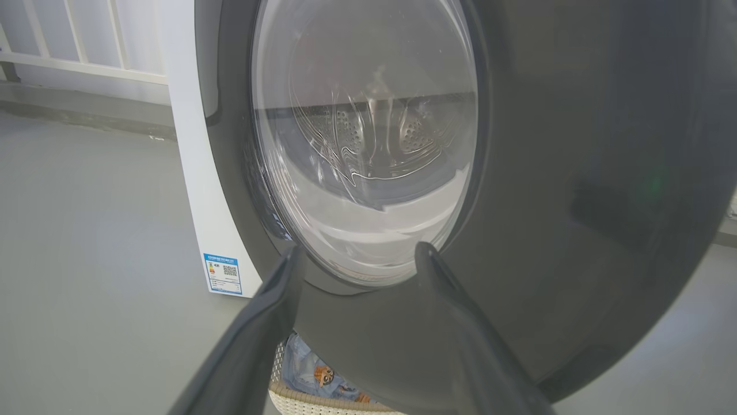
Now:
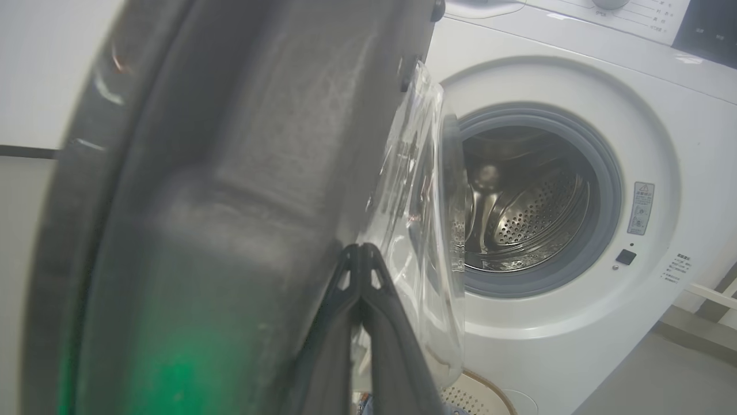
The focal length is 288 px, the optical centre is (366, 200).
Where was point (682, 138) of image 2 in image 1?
out of view
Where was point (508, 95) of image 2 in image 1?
out of view
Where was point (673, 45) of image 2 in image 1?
out of view
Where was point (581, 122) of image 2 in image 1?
out of view
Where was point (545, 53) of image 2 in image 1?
out of view
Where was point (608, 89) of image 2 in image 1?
out of view
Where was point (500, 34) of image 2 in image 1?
out of view
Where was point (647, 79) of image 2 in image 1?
out of view
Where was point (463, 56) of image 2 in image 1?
out of view
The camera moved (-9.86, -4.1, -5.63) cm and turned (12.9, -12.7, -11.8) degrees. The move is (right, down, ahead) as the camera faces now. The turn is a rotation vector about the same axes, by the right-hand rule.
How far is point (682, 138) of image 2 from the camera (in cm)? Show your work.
In image 1: out of view, so can't triangulate
Estimated depth: about 36.1 cm
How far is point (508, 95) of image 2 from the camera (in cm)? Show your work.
In image 1: out of view, so can't triangulate
Estimated depth: about 41.7 cm
